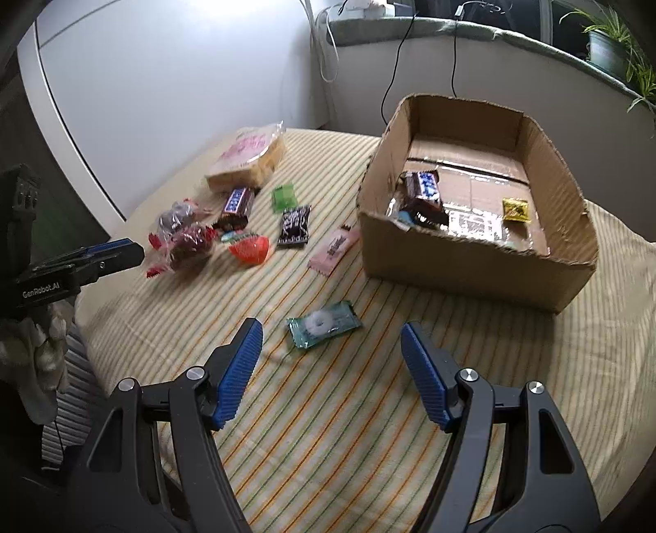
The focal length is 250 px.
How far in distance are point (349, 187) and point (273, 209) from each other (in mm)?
82

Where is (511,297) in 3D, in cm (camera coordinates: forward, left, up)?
(13.5, -12.1, -2.6)

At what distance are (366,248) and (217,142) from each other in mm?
451

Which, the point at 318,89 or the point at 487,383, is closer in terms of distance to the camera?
the point at 487,383

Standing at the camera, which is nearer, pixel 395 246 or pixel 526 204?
pixel 395 246

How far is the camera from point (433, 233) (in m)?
0.120

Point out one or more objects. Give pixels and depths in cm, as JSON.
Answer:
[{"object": "orange-red wrapper", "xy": [250, 248], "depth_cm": 20.6}, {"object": "Snickers", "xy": [424, 190], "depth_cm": 19.3}, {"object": "cardboard box", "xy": [471, 262], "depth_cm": 12.5}, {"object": "teal mint packet", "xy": [323, 323], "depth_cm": 16.3}, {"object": "yellow packet", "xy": [516, 210], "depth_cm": 18.3}]

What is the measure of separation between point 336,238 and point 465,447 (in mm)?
180

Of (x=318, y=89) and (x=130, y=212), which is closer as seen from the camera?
(x=130, y=212)

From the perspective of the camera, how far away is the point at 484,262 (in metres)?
0.120

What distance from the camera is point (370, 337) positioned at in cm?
15.6

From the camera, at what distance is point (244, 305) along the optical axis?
7.26 inches

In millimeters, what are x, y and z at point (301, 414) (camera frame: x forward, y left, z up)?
(130, 17, -93)

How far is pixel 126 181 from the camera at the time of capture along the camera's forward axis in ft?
1.045

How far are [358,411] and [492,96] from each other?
23.86 inches

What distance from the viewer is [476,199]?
0.213m

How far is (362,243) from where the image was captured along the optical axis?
0.526 ft

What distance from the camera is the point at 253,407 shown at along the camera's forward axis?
0.441 feet
